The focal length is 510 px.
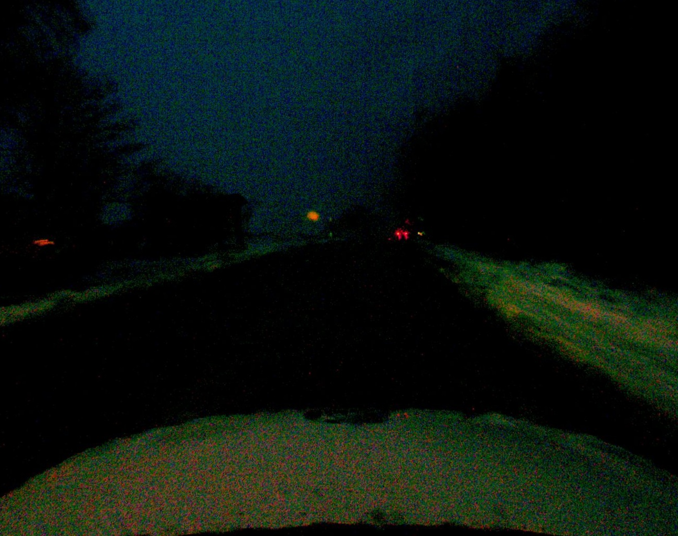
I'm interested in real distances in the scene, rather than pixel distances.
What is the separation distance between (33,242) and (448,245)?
54.5ft

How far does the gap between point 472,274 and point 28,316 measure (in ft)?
29.6

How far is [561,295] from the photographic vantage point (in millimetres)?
8530

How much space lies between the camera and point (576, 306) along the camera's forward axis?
25.5ft

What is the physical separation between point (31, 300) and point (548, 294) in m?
9.48

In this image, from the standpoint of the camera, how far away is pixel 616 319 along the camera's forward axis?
6625 millimetres

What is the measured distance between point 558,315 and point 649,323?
1146 mm

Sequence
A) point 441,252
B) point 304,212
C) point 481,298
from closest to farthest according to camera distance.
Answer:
point 481,298 < point 441,252 < point 304,212

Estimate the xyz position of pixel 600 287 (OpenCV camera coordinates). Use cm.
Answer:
(465, 31, 913)

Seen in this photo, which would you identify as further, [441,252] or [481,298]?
[441,252]

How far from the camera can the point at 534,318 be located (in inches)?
254

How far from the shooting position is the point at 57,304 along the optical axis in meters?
9.05

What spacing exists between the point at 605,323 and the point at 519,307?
3.99ft

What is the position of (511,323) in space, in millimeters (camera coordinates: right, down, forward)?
(2254, 680, 6735)

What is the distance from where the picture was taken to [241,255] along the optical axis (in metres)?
22.3

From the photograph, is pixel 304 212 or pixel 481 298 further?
pixel 304 212

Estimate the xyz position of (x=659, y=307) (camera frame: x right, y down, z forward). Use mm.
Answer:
(4191, 483, 6715)

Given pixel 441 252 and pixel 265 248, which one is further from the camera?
pixel 265 248

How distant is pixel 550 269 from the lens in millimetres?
12418

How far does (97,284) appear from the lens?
11.8 m

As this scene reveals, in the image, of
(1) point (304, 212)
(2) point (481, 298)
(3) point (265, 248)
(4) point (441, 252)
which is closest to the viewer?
(2) point (481, 298)

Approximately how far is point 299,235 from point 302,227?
2.54 ft

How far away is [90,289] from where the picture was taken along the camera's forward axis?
11203mm
